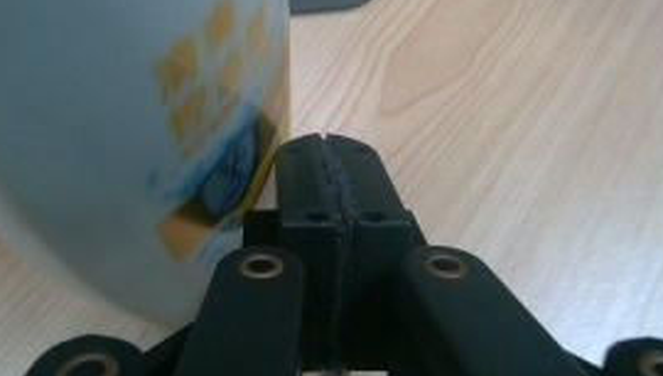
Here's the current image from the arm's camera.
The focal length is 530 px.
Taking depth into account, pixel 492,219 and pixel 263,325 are 3.9 in apart.
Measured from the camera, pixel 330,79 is 6.6 in away.
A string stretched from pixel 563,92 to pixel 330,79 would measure 2.8 in.
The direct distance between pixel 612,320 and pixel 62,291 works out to 5.3 in.
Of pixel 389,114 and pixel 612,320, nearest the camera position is pixel 612,320.
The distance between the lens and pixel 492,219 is 5.8 in.
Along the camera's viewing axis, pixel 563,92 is 6.7 in out.
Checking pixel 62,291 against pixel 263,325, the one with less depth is pixel 263,325.
